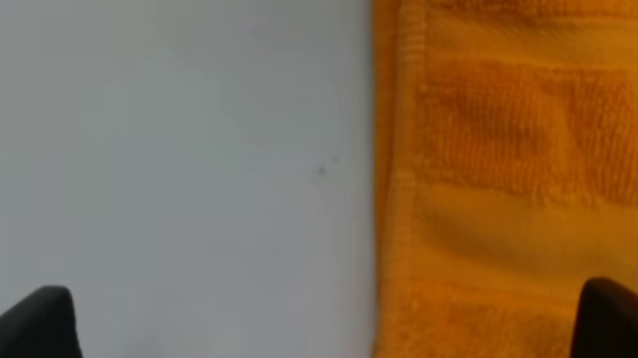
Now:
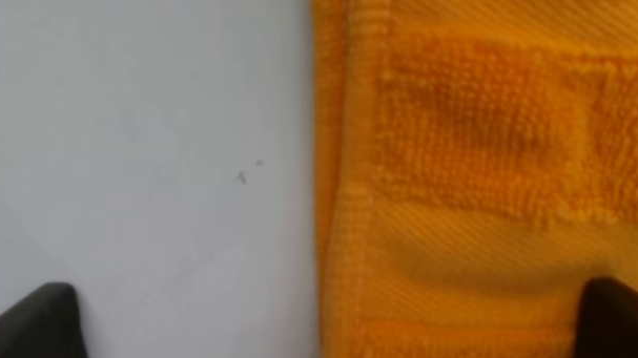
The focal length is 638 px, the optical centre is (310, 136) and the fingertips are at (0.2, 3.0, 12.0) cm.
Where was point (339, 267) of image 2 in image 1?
[391, 236]
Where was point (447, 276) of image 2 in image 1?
[471, 243]
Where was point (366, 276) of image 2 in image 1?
[412, 243]
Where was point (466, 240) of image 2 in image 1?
[483, 213]
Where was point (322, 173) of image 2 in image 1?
[379, 165]
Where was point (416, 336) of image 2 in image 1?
[450, 293]
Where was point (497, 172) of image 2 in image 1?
[503, 158]
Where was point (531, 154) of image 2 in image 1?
[526, 143]
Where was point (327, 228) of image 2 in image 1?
[383, 207]
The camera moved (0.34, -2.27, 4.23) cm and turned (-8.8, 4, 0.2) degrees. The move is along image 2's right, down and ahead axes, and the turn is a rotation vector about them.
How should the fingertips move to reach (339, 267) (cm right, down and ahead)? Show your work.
Match in image 1: (391, 236)
Lens distortion: small
With the camera's turn undone = (391, 236) rotated by (8.8, -4, -0.2) degrees = (345, 137)
Parallax in y = 137 - 267 = -130 px
Pixels from centre = 137 - 136 = 1 px
Depth = (focal length · move down - pixels from centre · move ahead) / parallax = (638 · (-2.27) - 1 · 4.23) / (-130) = (-1448.26 - 4.23) / (-130) = -1452.49 / (-130) = 11.2 cm
Right of the camera = (x - centre x) · depth / focal length = (339 - 310) · 11.2 / 638 = 0.5 cm
Down from the camera = (y - centre y) · depth / focal length = (267 - 136) · 11.2 / 638 = 2.3 cm
From the fingertips = (right, down, depth) - fingertips = (0.5, 2.3, 11.2) - (0.2, 3.0, 12.0) = (0.3, -0.7, -0.8) cm
Between the fingers? yes
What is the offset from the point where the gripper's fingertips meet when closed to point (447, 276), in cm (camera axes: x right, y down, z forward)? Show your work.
Match in image 1: (471, 243)
Lens distortion: small
With the camera's turn undone = (471, 243) rotated by (8.8, -4, -0.2) degrees = (423, 143)
Parallax in y = 143 - 276 = -133 px
Pixels from centre = 143 - 136 = 7 px
Depth = (focal length · move down - pixels from centre · move ahead) / parallax = (638 · (-2.27) - 7 · 4.23) / (-133) = (-1448.26 - 29.61) / (-133) = -1477.87 / (-133) = 11.1 cm
Right of the camera = (x - centre x) · depth / focal length = (447 - 310) · 11.1 / 638 = 2.4 cm
Down from the camera = (y - centre y) · depth / focal length = (276 - 136) · 11.1 / 638 = 2.4 cm
From the fingertips = (right, down, depth) - fingertips = (2.4, 2.4, 11.1) - (0.2, 3.0, 12.0) = (2.2, -0.6, -0.9) cm
Between the fingers? maybe
